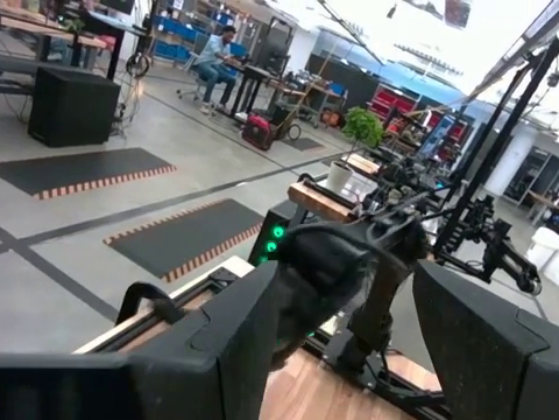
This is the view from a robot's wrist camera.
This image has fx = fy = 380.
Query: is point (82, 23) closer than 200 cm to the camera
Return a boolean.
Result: false
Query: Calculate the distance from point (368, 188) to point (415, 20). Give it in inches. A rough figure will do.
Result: 164 in
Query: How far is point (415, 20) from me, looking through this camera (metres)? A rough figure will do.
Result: 5.07 m
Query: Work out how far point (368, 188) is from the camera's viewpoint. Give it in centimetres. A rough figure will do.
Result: 205 cm
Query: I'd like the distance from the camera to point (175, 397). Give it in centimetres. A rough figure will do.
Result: 4 cm
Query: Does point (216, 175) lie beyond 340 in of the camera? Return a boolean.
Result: false
